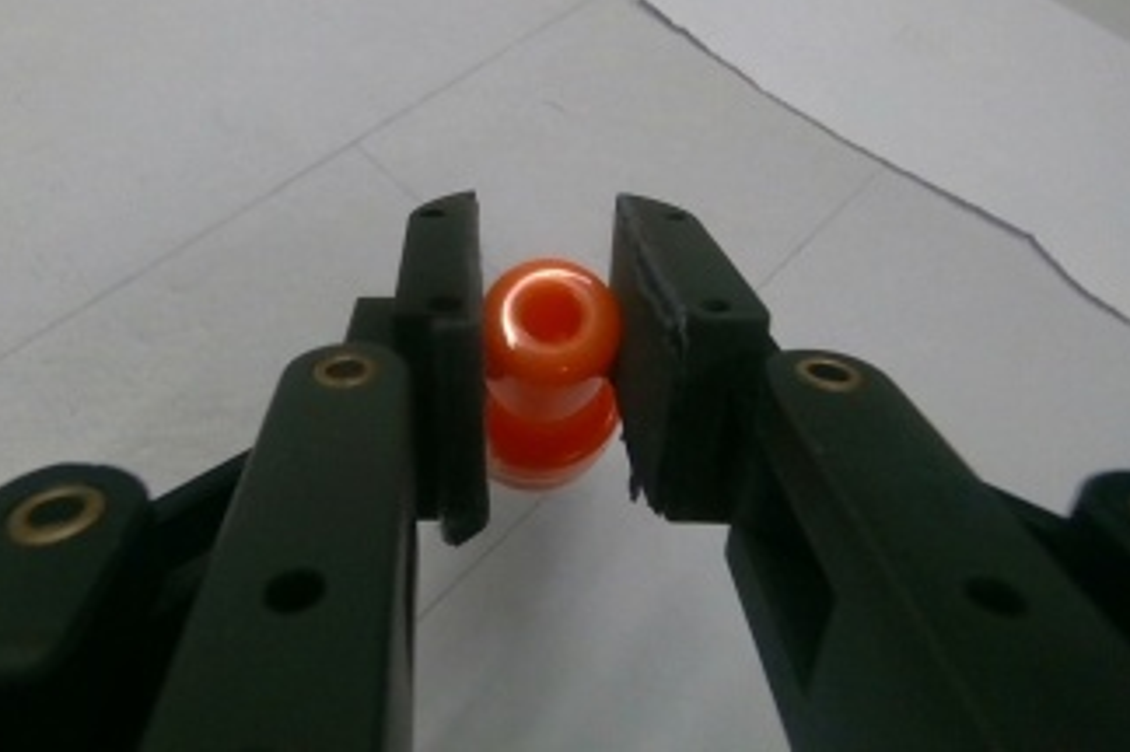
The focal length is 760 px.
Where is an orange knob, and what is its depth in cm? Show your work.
Pixel: (551, 320)
Edges: (551, 260), (551, 487)
Size in the image = 487 - 260 = 227 px
Actual size ~ 3.4 cm
Distance = focal length * actual size / size in the image = 760 * 3.4 / 227 = 11.4 cm
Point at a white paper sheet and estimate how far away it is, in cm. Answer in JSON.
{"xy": [876, 26], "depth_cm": 21.7}
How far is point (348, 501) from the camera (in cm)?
6.0
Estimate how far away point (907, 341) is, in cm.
16.3
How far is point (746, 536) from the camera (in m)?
0.082
